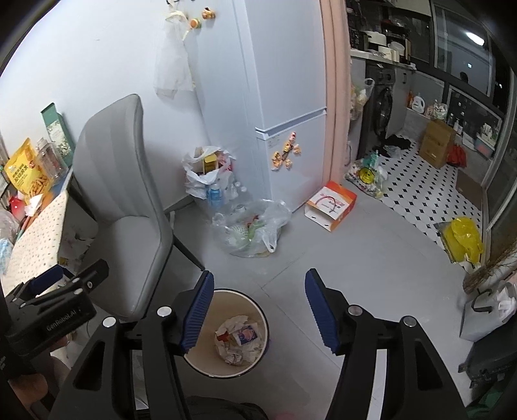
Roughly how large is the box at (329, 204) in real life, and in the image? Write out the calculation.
Actual size ≈ 22.0 cm
Edge pixels: (314, 194), (346, 215)
Size in pixels = √((346 − 314)² + (215 − 194)²) = 38 px
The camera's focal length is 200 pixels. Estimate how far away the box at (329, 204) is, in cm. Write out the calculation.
Depth = focal length × actual size ÷ size in pixels = 200 × 22.0 ÷ 38 = 115.8 cm
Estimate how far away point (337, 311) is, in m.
0.075
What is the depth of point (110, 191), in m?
0.658
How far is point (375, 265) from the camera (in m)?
0.910
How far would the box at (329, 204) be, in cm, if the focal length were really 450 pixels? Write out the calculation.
Depth = focal length × actual size ÷ size in pixels = 450 × 22.0 ÷ 38 = 260.5 cm
